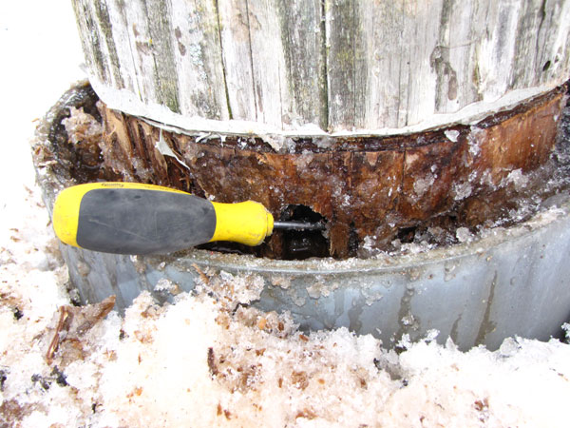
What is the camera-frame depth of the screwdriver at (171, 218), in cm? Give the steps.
Edges: (51, 223), (321, 223)
Real span across the line of sight ≈ 13.3 cm
Span in pixels = 321 - 51 = 270 px
Focal length ≈ 610 px
Distance from the camera = focal length · real span / span in pixels = 610 · 13.3 / 270 = 30.0 cm
